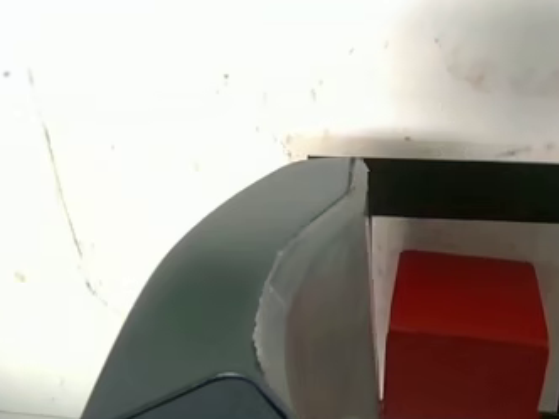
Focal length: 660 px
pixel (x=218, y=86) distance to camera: 18.6 centimetres
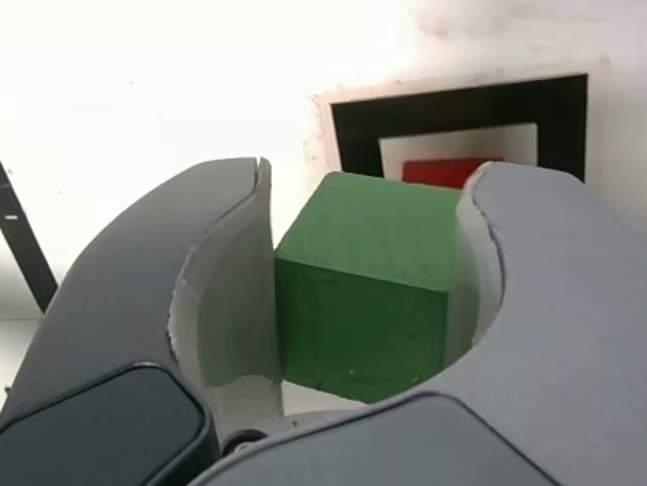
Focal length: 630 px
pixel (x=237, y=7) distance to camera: 24.2 centimetres
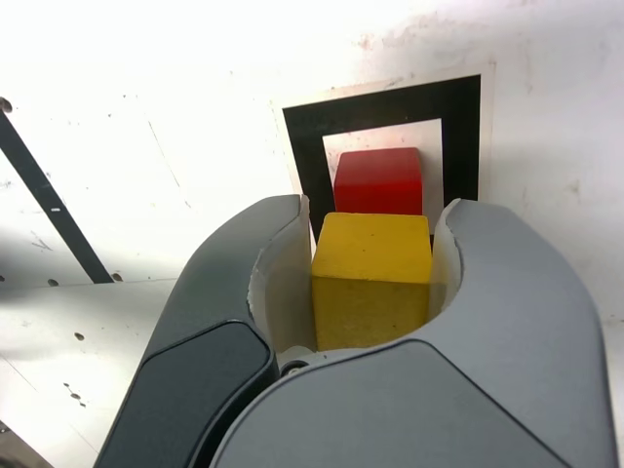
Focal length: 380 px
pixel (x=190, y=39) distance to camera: 18.8 centimetres
